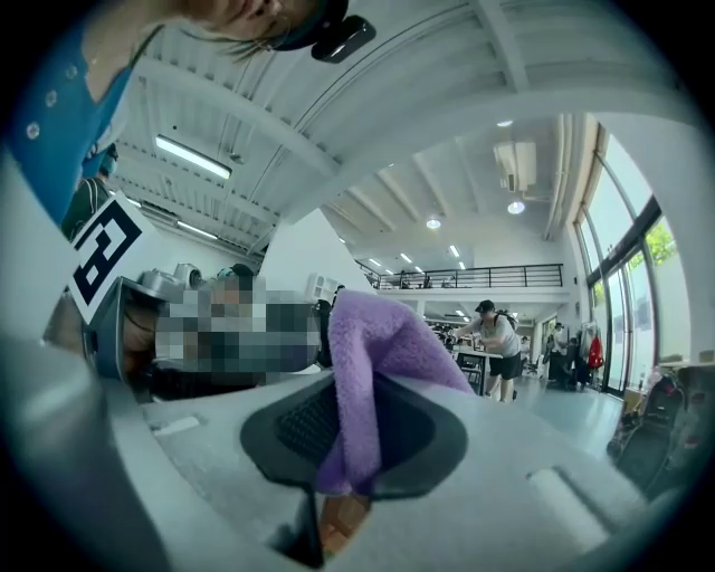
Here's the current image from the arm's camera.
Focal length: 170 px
The cloth at pixel (374,334) is at a depth of 0.1 m.
Seen from the camera, the spot at (312,171) lies at a depth of 1.9 m.
Relative to the camera, the spot at (360,286) sits at a depth of 5.1 m.
From where the picture was taken, the spot at (379,254) is about 6.3 m away.
In this image, the depth of the spot at (291,192) is roughly 2.4 m.
The spot at (379,254) lies at a distance from the cloth at pixel (374,334) of about 6.4 m.
